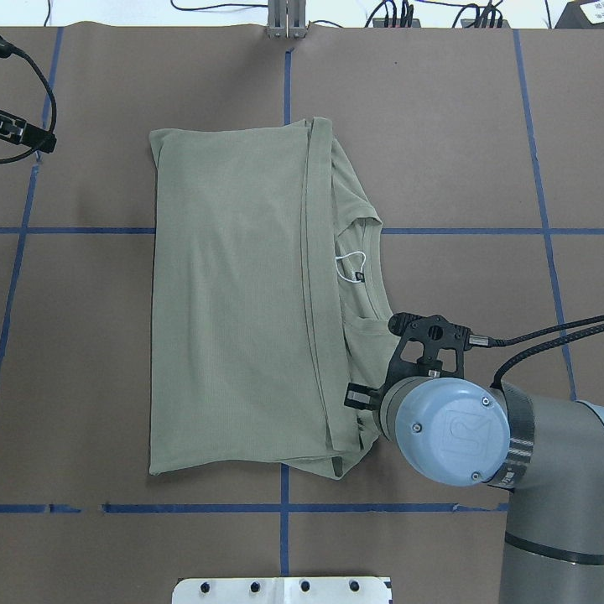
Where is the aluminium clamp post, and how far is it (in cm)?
(286, 18), 99.0 cm
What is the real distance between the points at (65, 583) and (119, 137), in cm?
65.5
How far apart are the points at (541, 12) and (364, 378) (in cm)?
89.8
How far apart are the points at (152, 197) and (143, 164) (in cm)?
6.2
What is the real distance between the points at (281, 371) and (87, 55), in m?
0.65
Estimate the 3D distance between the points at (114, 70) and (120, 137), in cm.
13.9
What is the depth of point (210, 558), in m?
0.74
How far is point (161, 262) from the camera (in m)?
0.86
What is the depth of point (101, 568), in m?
0.73
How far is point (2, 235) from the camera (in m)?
0.89
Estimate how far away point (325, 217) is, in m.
0.90
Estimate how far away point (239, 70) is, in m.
1.01
